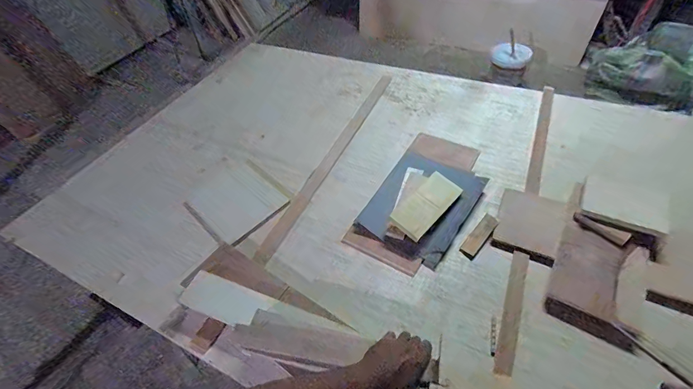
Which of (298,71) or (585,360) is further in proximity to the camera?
(298,71)

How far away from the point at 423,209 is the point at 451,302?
0.711 feet

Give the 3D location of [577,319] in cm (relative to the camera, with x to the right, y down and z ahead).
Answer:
(45.0, 24.4, 65.3)

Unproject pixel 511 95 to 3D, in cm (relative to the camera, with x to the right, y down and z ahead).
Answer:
(56.6, -34.1, 114.7)

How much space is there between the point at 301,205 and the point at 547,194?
2.079ft

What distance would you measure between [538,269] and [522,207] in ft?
0.560

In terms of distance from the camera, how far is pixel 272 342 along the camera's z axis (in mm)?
634

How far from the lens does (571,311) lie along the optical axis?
26.18 inches

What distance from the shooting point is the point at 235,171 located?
1213 mm

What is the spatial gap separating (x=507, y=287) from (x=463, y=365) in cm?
19.5

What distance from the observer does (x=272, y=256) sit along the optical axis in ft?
2.638

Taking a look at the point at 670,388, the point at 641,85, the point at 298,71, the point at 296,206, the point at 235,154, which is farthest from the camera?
the point at 641,85

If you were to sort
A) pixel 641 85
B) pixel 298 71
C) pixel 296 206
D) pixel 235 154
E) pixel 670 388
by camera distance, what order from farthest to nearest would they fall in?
pixel 641 85 → pixel 298 71 → pixel 235 154 → pixel 296 206 → pixel 670 388

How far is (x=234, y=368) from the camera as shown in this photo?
0.670 meters

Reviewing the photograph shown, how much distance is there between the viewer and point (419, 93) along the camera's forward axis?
1.188 metres

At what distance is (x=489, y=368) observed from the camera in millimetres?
621

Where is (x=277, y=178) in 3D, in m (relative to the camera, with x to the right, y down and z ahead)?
(-0.280, -0.064, 1.352)

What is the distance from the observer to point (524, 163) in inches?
36.92

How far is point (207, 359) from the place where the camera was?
2.172 ft

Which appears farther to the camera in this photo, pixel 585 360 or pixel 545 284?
pixel 545 284

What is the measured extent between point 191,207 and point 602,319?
0.991 m

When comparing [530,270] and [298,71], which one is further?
[298,71]

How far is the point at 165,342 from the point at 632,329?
0.903 m
